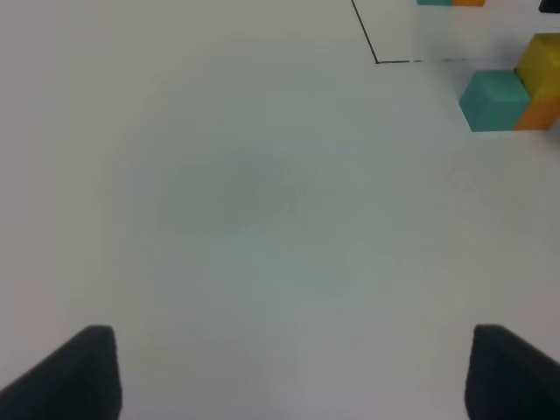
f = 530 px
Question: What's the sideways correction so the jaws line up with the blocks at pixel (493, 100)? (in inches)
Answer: Around 7.2in right.

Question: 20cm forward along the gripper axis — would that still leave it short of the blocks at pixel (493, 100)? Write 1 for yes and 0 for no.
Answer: 1

